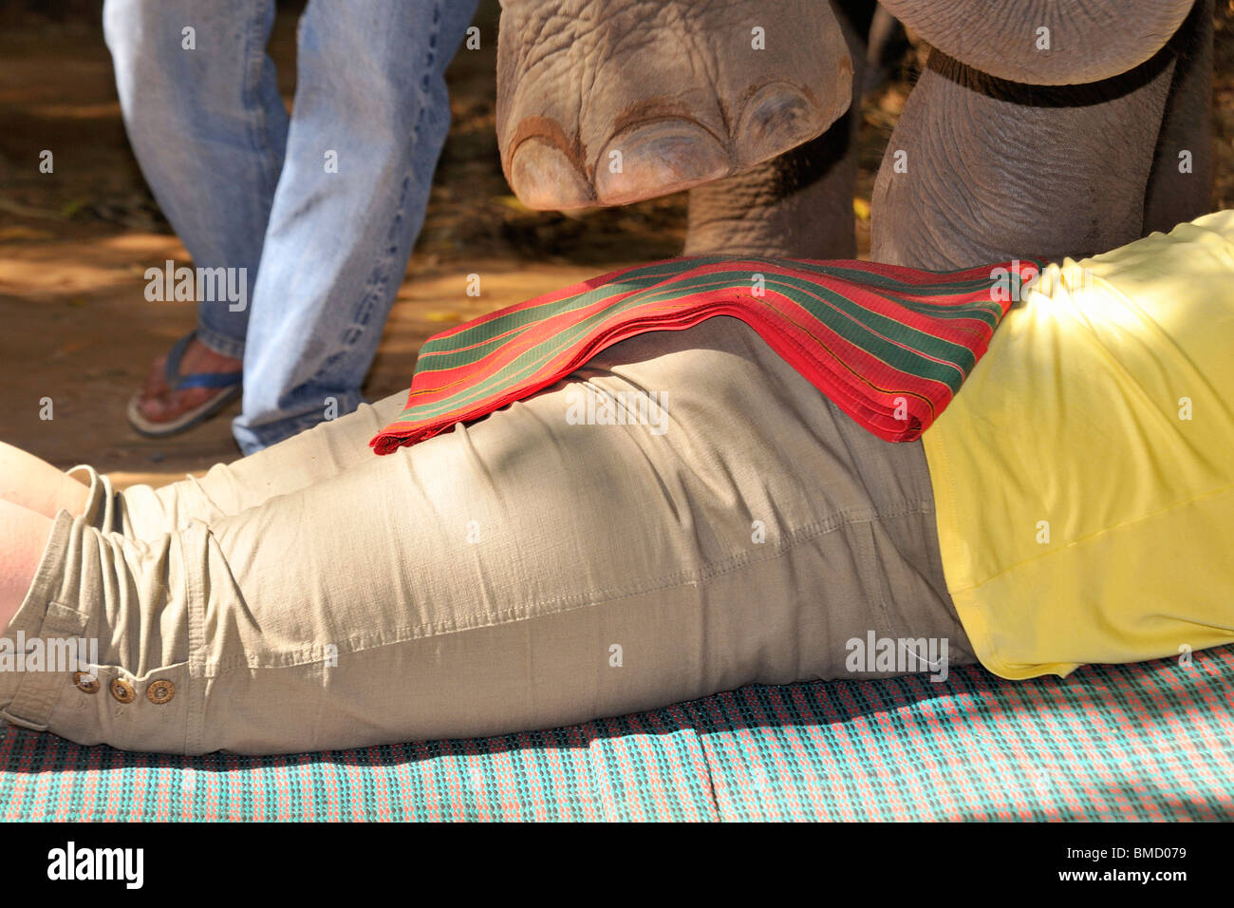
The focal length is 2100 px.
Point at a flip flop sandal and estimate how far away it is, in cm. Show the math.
Position in the image: (186, 382)
Opposite edges: (135, 428), (238, 372)
Size in pixels = √((238 - 135)² + (428 - 372)²) = 117 px
Physical size ≈ 15.1 cm
Depth = focal length × physical size / size in pixels = 2100 × 15.1 / 117 = 271.0 cm
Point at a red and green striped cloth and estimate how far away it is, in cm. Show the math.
Position in the image: (784, 302)
Opposite edges: (419, 361), (1006, 312)
Size in pixels = √((1006 - 419)² + (361 - 312)²) = 589 px
Physical size ≈ 49.3 cm
Depth = focal length × physical size / size in pixels = 2100 × 49.3 / 589 = 175.8 cm
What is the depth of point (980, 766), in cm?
166.4
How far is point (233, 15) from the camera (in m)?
2.290
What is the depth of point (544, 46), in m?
1.922
